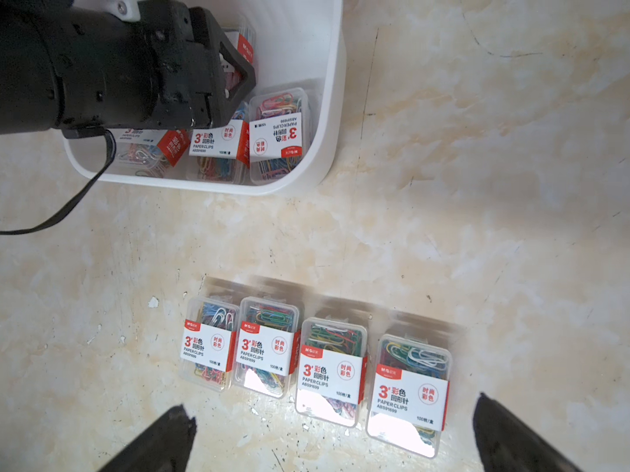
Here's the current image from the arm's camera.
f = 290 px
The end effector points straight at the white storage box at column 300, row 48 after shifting 3cm to the left and 13cm up.
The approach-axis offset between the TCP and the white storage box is 26cm.
